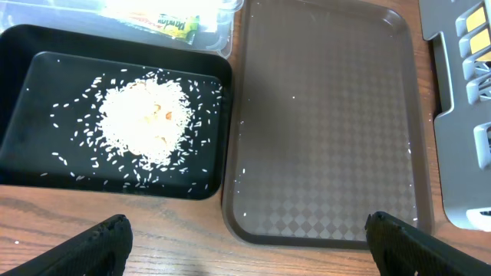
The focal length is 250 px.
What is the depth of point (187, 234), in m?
0.30
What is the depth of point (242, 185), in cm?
32.7
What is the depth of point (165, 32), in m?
0.35
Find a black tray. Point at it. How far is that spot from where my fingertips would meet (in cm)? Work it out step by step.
Where the fingertips would meet: at (244, 226), depth: about 9.5 cm
Black tray: at (55, 60), depth: about 32.6 cm
Ahead = object depth - fingertip depth = 32.6 - 9.5 = 23.1 cm
Right of the fingertips: about -25.3 cm
Down from the fingertips: about -13.7 cm
Straight-line distance = sqrt(ahead^2 + right^2 + down^2) = sqrt(23.1^2 + (-25.3)^2 + (-13.7)^2) = 36.9 cm
